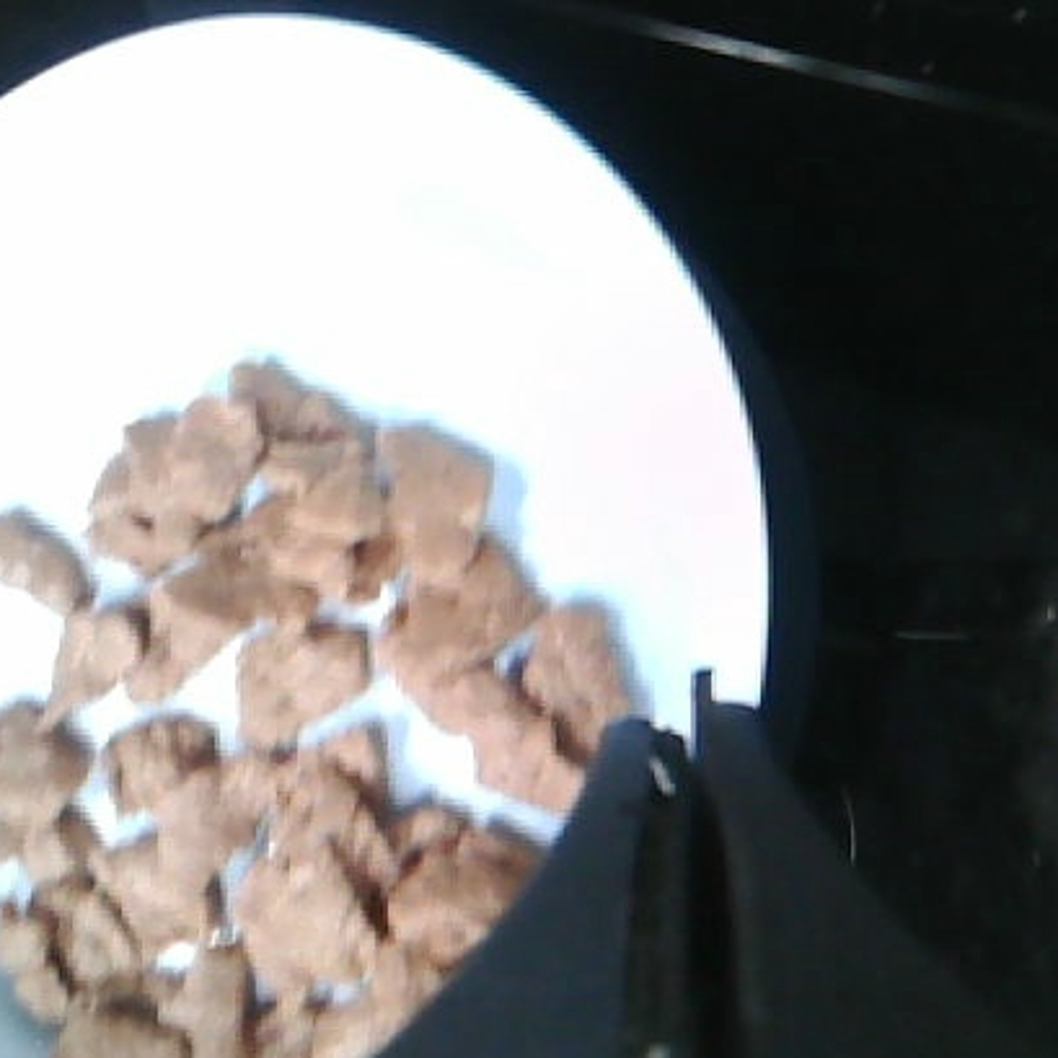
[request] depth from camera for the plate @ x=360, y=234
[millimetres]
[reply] about 215 millimetres
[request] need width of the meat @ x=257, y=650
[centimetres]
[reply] about 1.6 centimetres
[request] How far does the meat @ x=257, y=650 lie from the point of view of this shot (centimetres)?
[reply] about 21.0 centimetres
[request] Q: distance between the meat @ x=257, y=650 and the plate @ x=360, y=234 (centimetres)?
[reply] about 7.1 centimetres
